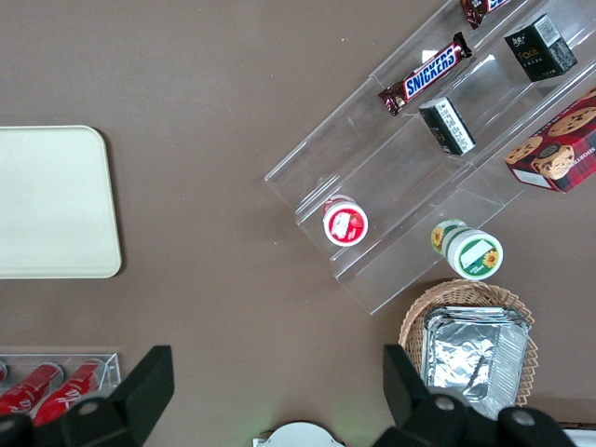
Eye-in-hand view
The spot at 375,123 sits 22 inches from the camera.
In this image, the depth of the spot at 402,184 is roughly 23 inches.
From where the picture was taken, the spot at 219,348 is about 26 inches away.
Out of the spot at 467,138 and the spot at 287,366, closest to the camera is the spot at 467,138.
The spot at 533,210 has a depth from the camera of 24 inches.
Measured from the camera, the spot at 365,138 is 23 inches away.
